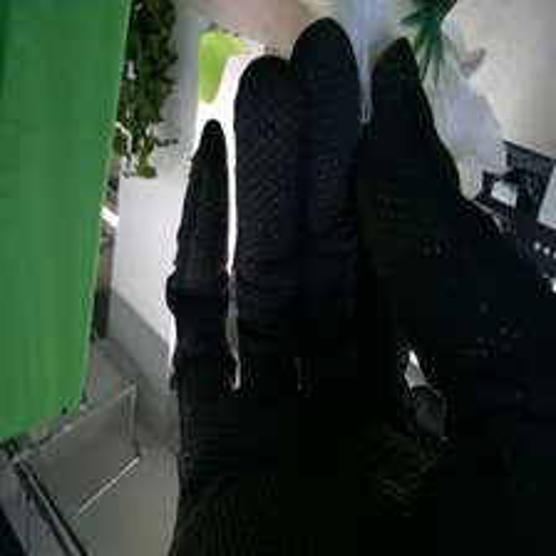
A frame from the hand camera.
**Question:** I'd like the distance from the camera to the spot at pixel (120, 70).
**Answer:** Roughly 119.7 cm from the viewpoint.

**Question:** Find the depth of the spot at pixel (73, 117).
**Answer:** 108.1 cm from the camera.

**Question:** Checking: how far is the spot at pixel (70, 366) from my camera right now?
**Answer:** Its depth is about 126.2 cm.

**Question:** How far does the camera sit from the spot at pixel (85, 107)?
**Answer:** 111.1 cm from the camera.

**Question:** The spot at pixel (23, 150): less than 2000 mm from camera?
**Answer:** yes

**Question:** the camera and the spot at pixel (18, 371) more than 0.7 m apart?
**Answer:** yes

